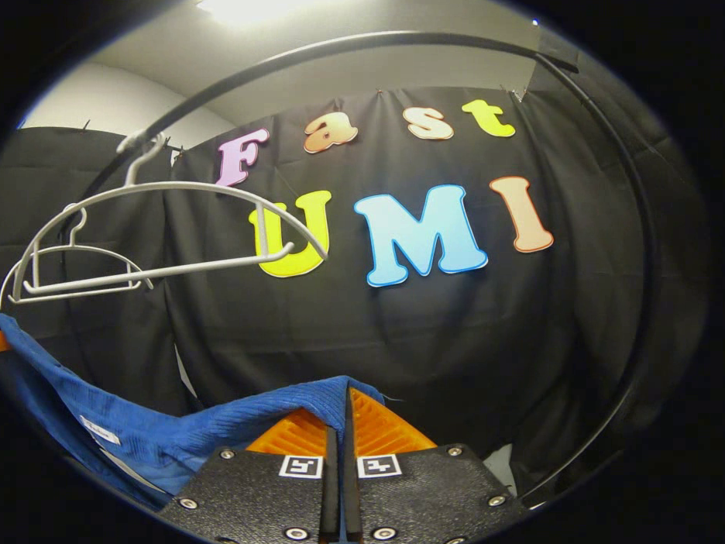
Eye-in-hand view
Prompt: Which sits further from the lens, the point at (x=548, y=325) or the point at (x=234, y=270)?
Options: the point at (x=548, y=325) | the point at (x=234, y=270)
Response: the point at (x=234, y=270)

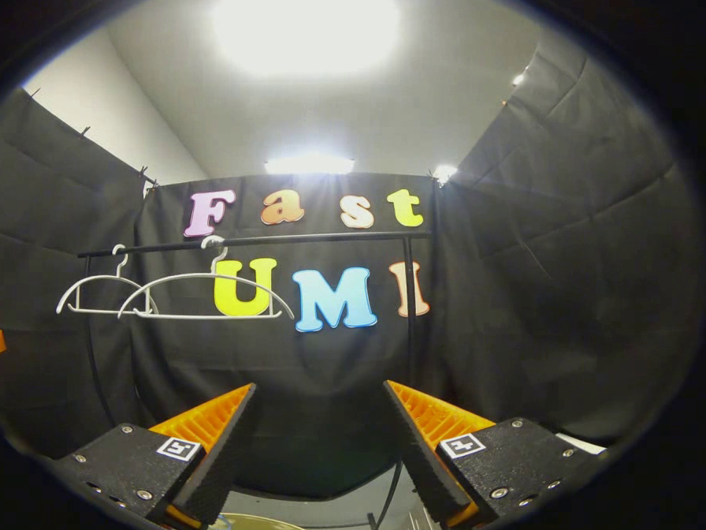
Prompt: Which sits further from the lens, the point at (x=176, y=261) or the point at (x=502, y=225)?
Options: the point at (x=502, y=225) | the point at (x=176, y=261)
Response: the point at (x=176, y=261)

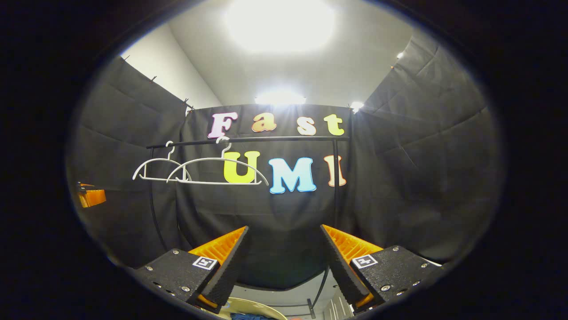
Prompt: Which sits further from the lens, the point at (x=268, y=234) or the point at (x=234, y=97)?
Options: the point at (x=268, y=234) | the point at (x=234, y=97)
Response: the point at (x=234, y=97)

